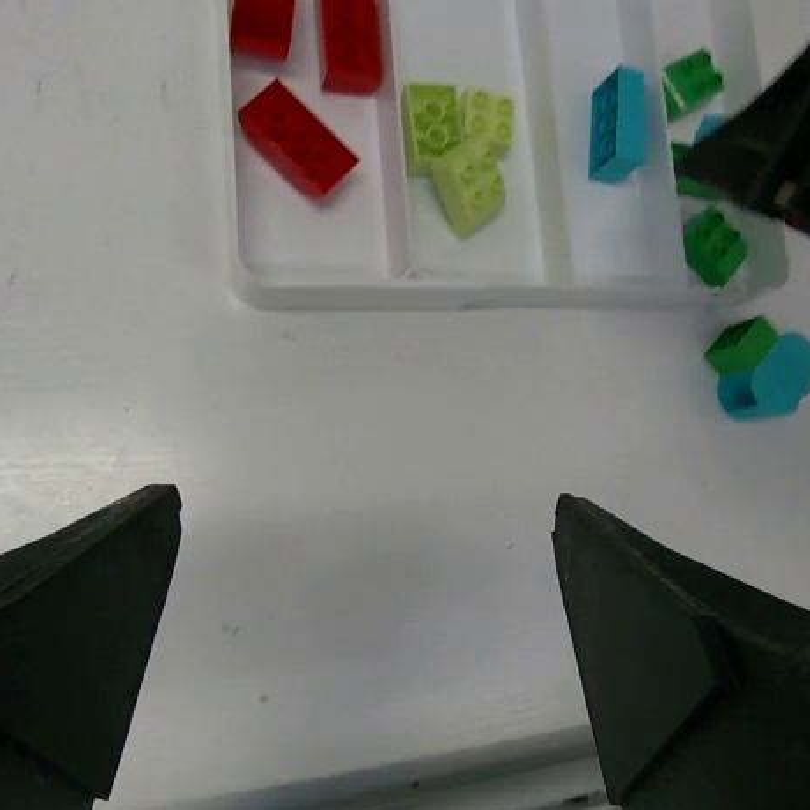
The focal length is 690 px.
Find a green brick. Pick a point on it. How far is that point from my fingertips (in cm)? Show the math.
Where the fingertips would meet: pixel (362, 506), depth: about 14.9 cm
Green brick: pixel (432, 113), depth: about 40.6 cm
Forward = object depth - fingertip depth = 40.6 - 14.9 = 25.7 cm
Right of the fingertips: about 3.0 cm
Down from the fingertips: about -20.3 cm
Total distance = sqrt(forward^2 + right^2 + down^2) = sqrt(25.7^2 + 3.0^2 + (-20.3)^2) = 32.9 cm
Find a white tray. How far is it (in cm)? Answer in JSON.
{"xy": [573, 238], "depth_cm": 44.3}
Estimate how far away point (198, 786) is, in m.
0.347
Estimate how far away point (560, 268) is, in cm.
42.7
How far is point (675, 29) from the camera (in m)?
0.489
